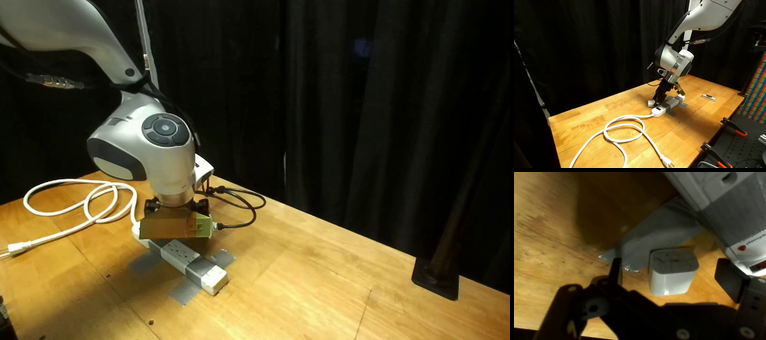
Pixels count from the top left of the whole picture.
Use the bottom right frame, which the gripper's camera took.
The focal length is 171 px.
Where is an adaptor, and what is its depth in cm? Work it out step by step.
Location: (671, 279)
Opposite edges: (648, 272), (696, 271)
Apparent span = sqrt((696 - 648)**2 + (272 - 271)**2) = 48 px
True span ~ 4.4 cm
Depth = focal length * true span / apparent span = 171 * 4.4 / 48 = 15.7 cm
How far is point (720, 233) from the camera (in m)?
0.117
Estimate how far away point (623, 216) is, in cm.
13.4
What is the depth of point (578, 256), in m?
0.164
